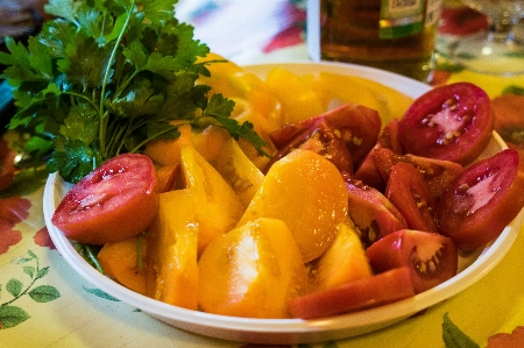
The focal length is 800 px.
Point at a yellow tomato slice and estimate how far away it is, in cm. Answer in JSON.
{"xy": [174, 251], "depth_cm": 41.7}
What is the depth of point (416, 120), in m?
0.55
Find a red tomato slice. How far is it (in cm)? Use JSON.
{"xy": [354, 296], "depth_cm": 38.0}
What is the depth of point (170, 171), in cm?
47.4
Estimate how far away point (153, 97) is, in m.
0.49
